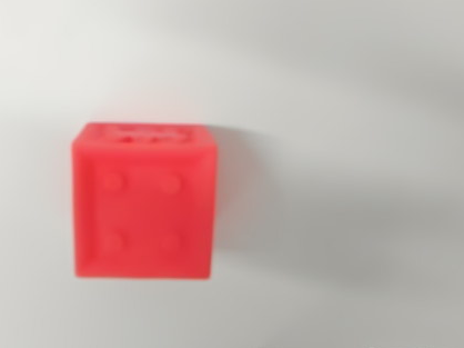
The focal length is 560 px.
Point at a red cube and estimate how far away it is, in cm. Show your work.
Position in the image: (144, 177)
Endpoints: (74, 200), (214, 200)
Apparent size = 214 - 74 = 140 px
Real size ~ 5.3 cm
Depth = focal length * real size / apparent size = 560 * 5.3 / 140 = 21.2 cm
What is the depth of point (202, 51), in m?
0.247
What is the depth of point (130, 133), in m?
0.231
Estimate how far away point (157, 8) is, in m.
0.242
